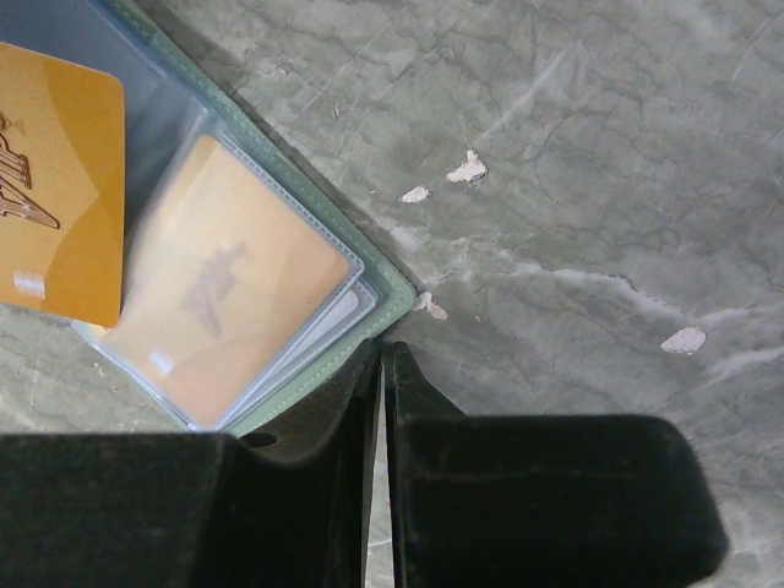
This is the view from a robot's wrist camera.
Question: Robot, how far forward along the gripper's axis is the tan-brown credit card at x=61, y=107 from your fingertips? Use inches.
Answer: ~0.9in

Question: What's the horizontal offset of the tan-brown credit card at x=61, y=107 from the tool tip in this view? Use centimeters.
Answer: 7.7cm to the left

